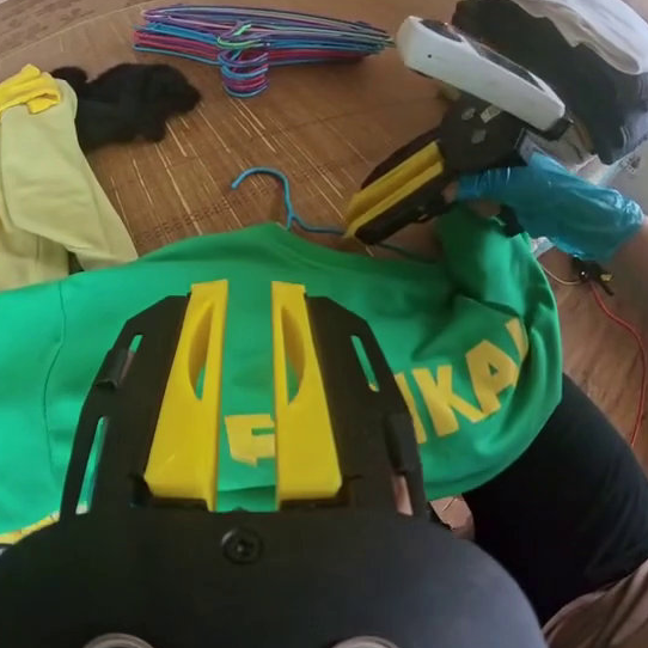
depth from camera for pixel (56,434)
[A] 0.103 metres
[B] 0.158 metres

[B]

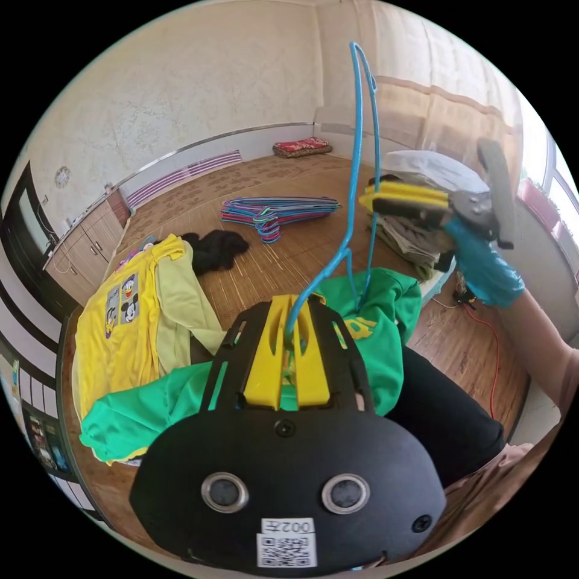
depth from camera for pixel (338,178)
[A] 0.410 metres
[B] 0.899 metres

[B]

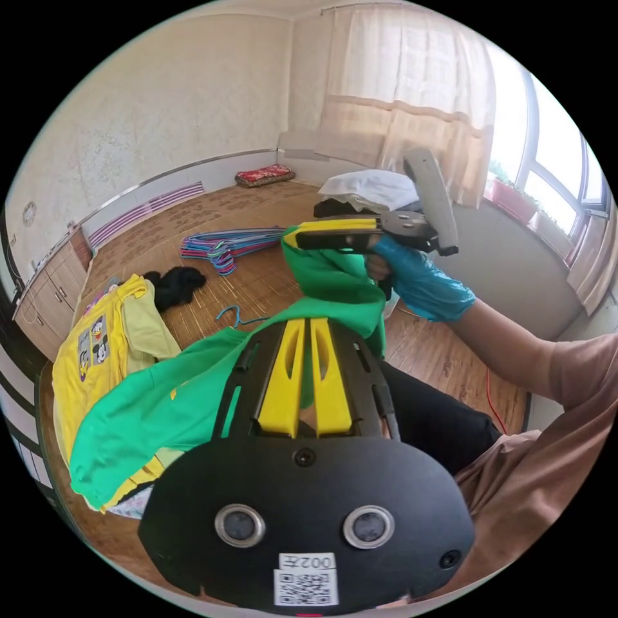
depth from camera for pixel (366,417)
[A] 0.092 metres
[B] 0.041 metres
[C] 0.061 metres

[C]

